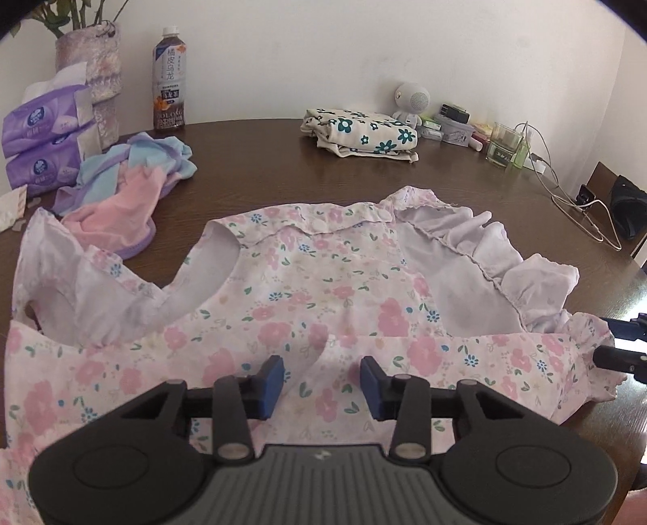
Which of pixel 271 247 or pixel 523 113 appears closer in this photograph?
pixel 271 247

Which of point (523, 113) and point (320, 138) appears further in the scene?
point (523, 113)

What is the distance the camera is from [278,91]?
0.517 m

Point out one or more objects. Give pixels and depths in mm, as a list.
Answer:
- floral garment (307,291): 213 mm

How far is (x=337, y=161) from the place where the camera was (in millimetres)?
410

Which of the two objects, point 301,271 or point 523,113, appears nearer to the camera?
point 301,271

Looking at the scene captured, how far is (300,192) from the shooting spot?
32.6 cm

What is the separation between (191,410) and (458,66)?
35.12 inches

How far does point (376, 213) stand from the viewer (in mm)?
291

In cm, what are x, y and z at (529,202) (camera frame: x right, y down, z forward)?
(42.4, -18.5, 48.9)

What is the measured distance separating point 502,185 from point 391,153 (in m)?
0.262

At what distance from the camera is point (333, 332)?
0.184 meters

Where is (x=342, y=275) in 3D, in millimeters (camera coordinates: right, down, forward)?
(15, -12, 226)

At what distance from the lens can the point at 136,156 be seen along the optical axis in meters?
0.285

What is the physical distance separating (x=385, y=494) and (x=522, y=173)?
907 mm

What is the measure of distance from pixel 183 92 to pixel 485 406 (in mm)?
600

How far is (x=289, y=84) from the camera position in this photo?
0.513m

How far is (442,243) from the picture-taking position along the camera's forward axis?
28.3 cm
